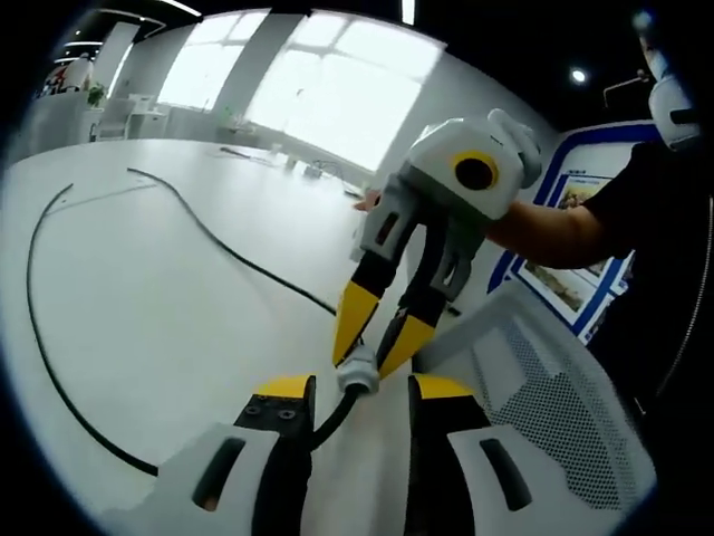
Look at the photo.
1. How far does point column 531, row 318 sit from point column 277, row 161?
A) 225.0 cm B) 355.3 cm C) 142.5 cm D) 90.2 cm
C
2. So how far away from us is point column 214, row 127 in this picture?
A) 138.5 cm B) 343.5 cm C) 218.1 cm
C
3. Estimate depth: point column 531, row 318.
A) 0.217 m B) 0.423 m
A
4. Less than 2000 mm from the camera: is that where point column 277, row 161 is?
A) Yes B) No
A
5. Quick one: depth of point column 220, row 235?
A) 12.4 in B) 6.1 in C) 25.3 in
A
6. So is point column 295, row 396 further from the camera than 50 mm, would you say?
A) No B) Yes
B
